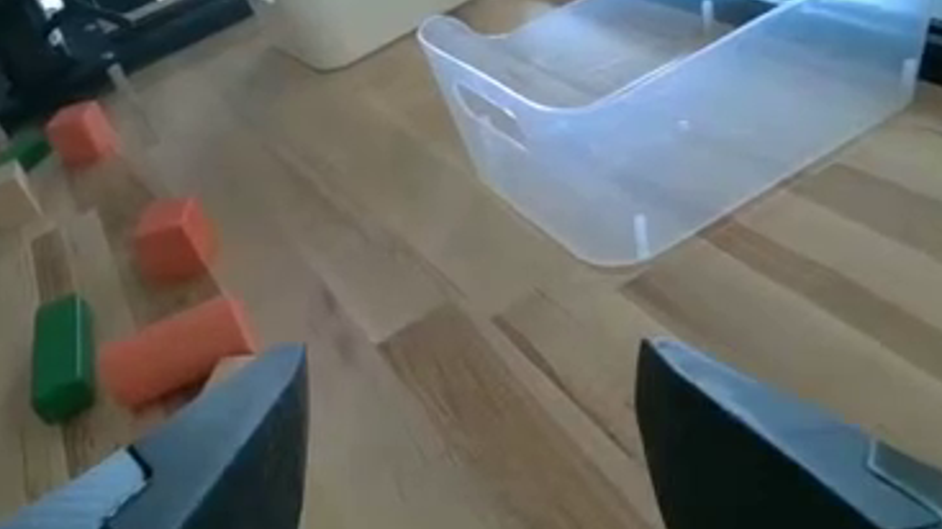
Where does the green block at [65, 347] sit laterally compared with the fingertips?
Left by 16.6 centimeters
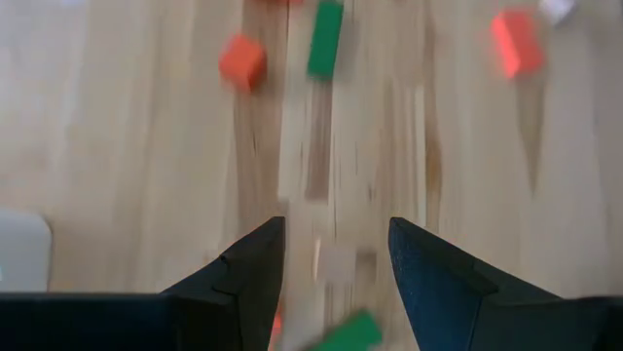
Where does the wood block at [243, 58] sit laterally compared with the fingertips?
Left by 6.8 centimeters
